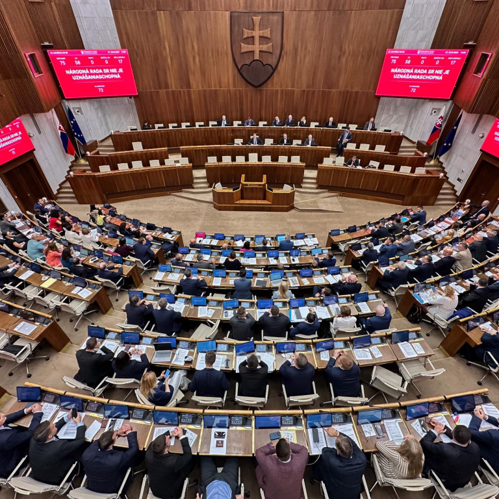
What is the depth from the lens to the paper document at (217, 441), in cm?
433.2
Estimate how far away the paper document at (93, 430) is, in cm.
442.4
